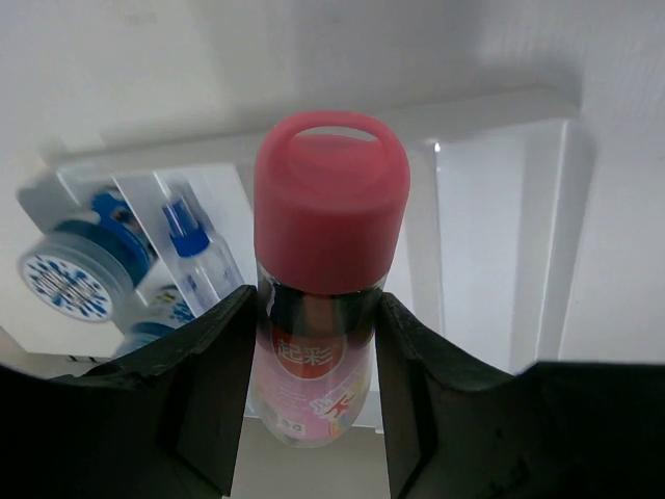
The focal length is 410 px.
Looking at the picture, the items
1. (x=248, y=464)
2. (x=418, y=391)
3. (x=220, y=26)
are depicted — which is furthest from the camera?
(x=248, y=464)

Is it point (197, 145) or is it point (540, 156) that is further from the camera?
point (197, 145)

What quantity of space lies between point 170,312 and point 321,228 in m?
0.25

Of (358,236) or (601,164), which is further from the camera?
(601,164)

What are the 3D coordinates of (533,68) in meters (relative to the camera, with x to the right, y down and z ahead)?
(0.095, -0.088, 0.192)

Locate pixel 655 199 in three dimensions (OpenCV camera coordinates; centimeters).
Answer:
(17.8, -3.0, 22.3)

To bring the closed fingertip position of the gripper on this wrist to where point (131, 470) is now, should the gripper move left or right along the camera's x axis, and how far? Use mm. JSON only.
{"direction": "left", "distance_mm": 25}

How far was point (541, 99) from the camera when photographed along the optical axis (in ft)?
0.65

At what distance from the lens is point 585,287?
270 millimetres

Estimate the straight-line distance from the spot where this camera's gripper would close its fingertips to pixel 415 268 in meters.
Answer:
0.14

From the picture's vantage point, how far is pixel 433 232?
0.26 metres

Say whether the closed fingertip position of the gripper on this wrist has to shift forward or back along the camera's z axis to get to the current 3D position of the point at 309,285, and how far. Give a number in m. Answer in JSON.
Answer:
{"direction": "back", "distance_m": 0.034}

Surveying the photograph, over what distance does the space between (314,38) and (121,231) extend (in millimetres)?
168

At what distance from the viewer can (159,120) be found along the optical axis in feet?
0.80

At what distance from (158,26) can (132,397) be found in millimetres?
214

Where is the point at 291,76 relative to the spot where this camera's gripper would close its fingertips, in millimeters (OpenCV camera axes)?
(-16, -110, 64)

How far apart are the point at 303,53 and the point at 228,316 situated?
151mm

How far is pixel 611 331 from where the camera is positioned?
0.29 meters

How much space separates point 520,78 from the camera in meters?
0.20

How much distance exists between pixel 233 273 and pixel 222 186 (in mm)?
76

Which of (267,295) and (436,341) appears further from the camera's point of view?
(267,295)

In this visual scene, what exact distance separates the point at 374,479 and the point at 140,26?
0.38 metres

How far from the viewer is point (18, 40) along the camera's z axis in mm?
227

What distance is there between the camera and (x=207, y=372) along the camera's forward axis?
90 mm

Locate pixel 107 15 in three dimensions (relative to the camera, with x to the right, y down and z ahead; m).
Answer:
(-0.117, -0.124, 0.210)

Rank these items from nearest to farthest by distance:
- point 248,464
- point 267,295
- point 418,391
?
point 418,391 < point 267,295 < point 248,464

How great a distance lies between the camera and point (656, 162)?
0.21 metres
